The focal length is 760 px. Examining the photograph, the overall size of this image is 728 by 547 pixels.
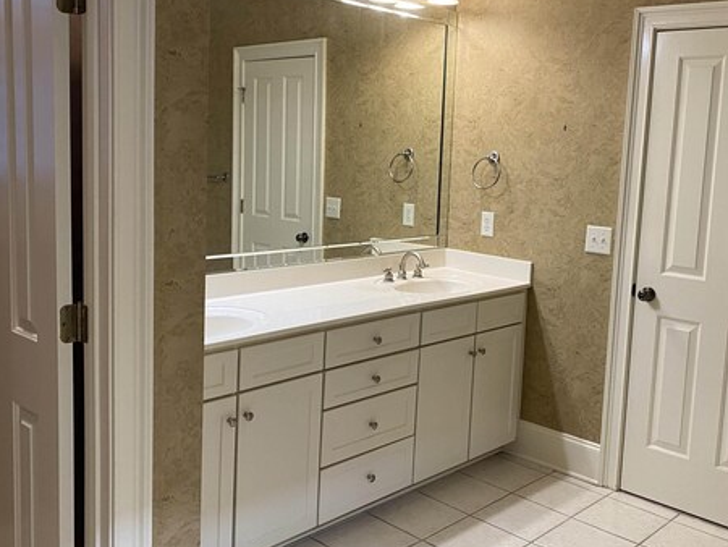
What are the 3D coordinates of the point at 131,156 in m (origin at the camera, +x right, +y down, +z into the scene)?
(-0.47, -0.24, 1.60)

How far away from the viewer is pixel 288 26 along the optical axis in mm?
3070

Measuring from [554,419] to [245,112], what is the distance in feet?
6.48

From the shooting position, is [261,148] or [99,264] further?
[261,148]

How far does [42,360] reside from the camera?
5.80 ft

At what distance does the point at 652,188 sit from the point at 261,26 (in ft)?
5.65

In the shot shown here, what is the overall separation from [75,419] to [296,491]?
1.11 m

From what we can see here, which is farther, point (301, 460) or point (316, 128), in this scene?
point (316, 128)

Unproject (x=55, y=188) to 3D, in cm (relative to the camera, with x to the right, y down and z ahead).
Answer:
(-64, -18, 165)

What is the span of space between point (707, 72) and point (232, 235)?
1.98m

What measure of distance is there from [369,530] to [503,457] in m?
0.98

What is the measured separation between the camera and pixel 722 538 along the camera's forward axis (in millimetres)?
2994

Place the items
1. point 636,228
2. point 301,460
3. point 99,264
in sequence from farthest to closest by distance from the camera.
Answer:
point 636,228
point 301,460
point 99,264

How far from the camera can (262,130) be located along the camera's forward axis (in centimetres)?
306

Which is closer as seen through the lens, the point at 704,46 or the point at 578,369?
the point at 704,46

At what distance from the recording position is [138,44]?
5.15 feet

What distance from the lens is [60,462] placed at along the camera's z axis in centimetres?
176

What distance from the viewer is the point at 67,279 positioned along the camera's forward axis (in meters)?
1.69

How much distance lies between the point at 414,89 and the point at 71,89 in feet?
7.14

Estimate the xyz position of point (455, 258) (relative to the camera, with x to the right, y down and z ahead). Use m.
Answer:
(0.46, -0.08, 3.84)

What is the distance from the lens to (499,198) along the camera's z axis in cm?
364

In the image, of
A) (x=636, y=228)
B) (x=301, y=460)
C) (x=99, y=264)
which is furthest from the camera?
(x=636, y=228)

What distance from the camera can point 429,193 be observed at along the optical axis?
3.76 meters
